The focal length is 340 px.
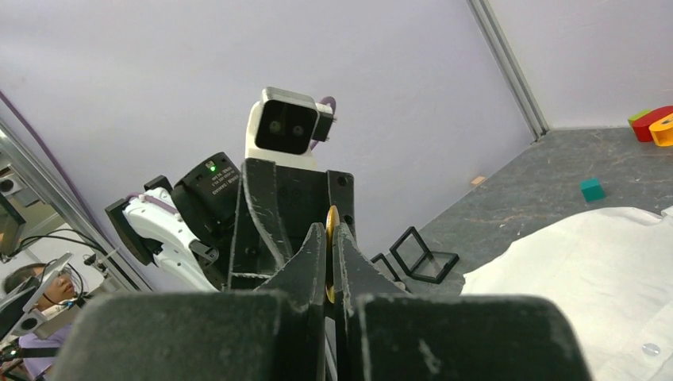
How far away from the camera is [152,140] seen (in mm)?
727

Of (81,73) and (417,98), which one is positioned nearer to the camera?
(81,73)

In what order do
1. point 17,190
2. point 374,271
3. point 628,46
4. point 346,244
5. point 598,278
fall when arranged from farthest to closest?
point 17,190, point 628,46, point 598,278, point 346,244, point 374,271

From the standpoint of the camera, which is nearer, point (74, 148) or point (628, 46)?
point (628, 46)

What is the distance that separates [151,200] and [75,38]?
0.451 meters

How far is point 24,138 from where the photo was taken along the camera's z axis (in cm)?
67.9

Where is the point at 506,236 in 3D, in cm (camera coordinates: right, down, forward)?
(29.6, 7.8, 58.9)

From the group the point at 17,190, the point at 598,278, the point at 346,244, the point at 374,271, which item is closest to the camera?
the point at 374,271

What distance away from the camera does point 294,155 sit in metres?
0.268

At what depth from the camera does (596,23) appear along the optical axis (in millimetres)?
615

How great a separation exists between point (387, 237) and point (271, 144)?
2.155ft

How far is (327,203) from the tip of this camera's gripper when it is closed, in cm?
9.6

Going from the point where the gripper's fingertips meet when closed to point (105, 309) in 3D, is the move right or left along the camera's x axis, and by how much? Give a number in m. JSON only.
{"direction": "left", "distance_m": 0.021}

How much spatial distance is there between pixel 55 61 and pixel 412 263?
32.07 inches

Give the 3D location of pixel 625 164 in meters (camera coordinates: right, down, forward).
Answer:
(0.486, -0.045, 0.568)

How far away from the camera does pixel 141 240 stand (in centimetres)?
50.5

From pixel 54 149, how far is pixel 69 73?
15.7 centimetres

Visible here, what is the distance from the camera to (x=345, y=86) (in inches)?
31.27

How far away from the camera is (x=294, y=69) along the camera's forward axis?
76.5 cm

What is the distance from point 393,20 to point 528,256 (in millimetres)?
597

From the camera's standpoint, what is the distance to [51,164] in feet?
2.293

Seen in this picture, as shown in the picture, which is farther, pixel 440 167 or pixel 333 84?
pixel 440 167

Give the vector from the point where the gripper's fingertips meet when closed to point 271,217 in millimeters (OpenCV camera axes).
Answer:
(-36, -1, 57)

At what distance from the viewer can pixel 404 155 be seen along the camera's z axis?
0.849 meters

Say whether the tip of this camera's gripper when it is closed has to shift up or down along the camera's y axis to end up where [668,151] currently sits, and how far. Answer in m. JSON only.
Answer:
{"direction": "up", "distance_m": 0.080}

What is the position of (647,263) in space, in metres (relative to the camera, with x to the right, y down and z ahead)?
(0.354, 0.082, 0.386)

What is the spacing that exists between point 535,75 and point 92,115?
3.246ft
